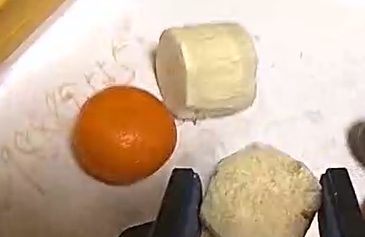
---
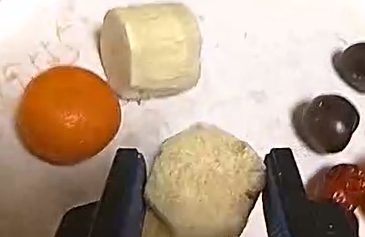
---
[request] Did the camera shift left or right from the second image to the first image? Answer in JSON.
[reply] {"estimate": "left"}
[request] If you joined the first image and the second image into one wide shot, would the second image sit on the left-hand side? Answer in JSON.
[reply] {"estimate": "no"}
